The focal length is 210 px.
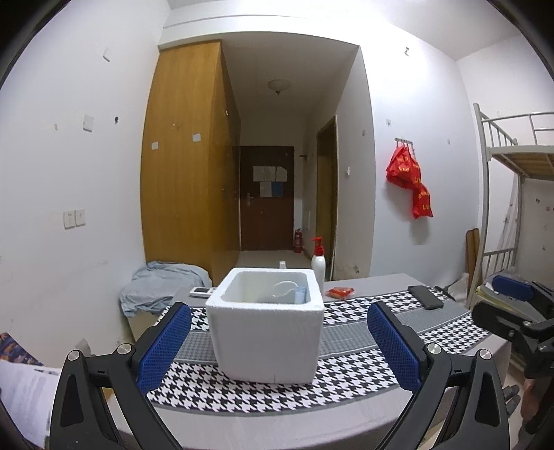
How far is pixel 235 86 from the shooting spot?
88.29 inches

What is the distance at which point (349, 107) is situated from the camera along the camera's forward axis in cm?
176.0

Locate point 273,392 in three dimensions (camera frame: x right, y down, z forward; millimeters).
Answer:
(-8, 257, 296)

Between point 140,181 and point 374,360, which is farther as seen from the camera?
point 140,181

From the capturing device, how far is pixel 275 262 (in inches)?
137.84

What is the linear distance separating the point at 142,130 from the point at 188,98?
0.45 m

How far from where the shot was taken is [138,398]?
41 mm

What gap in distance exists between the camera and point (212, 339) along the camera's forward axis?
301mm

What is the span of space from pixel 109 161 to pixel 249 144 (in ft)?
10.47

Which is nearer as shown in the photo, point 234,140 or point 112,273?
point 112,273

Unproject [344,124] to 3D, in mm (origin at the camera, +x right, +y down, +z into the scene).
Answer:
(694, -1225, 1928)

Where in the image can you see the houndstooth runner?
(350, 372)

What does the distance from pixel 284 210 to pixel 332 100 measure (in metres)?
2.34

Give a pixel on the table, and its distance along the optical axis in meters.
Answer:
[277, 419], 0.238 meters

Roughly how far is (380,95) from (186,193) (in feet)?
5.84

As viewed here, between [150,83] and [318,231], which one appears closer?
[150,83]

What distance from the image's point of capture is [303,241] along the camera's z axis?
4037mm

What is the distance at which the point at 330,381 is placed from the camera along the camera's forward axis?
0.31m

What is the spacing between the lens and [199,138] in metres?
1.40
